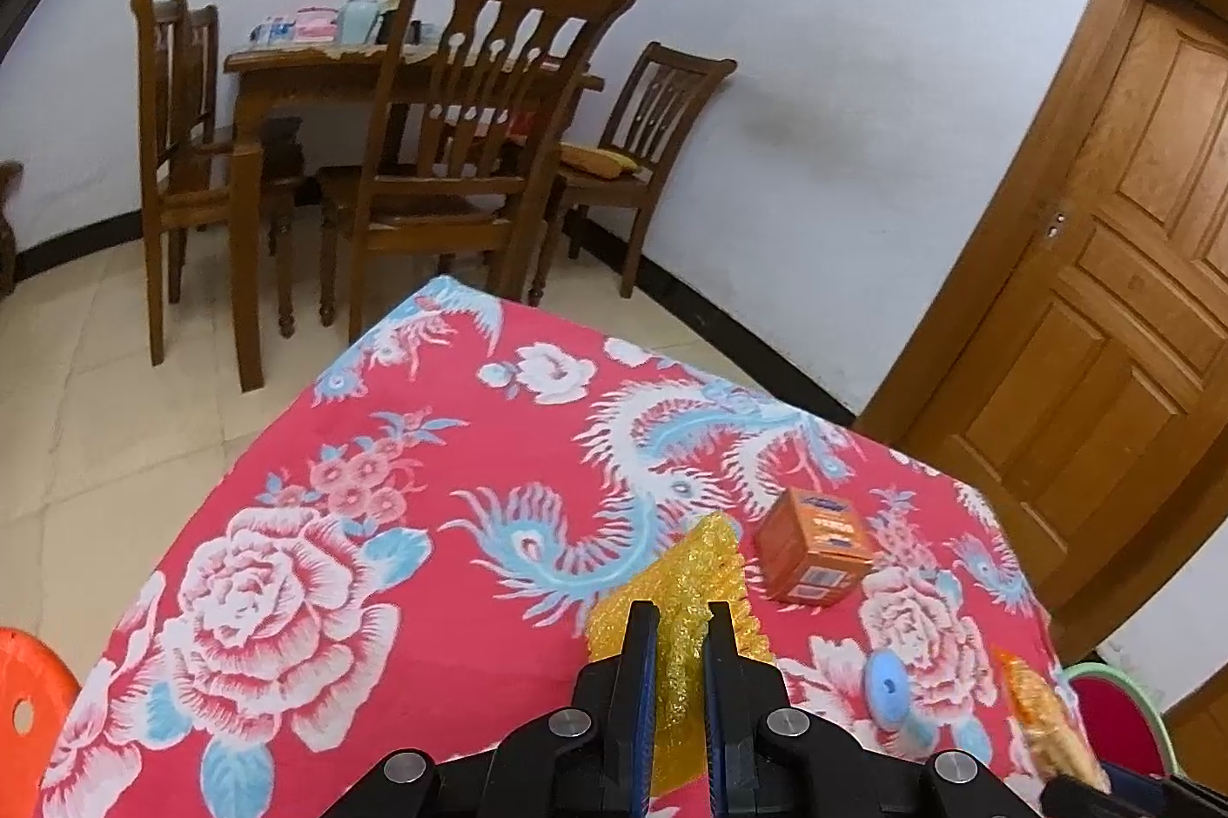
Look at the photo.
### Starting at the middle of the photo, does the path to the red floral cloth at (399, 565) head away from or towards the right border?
away from

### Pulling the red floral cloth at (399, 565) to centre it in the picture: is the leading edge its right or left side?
right

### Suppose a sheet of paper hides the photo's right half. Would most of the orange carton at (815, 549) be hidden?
yes

